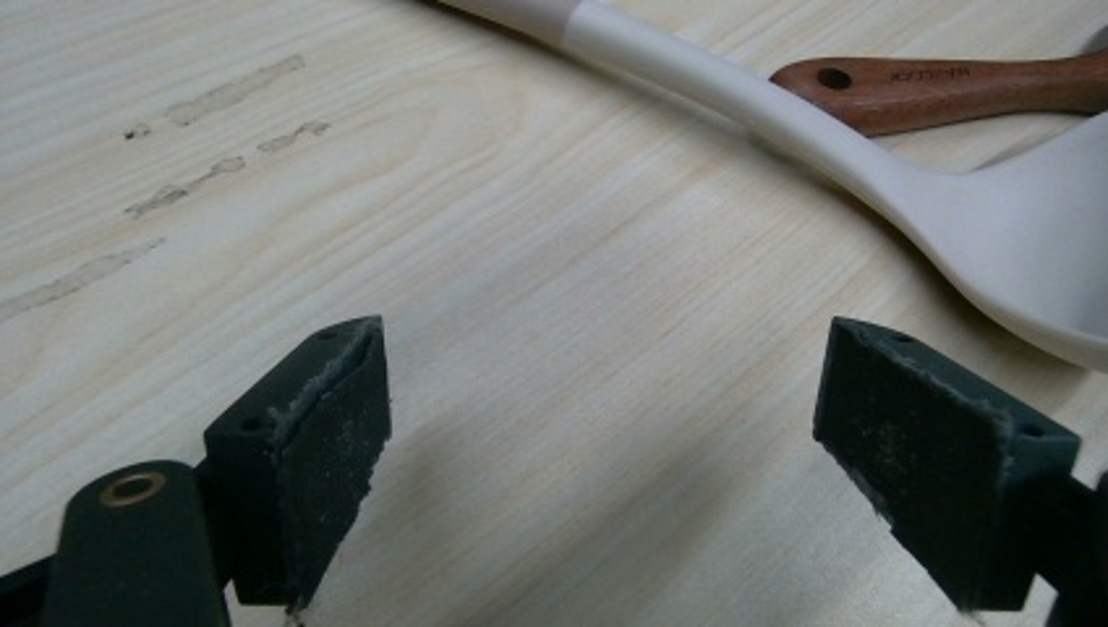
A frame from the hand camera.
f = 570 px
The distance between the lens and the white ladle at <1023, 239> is 14.9 centimeters.
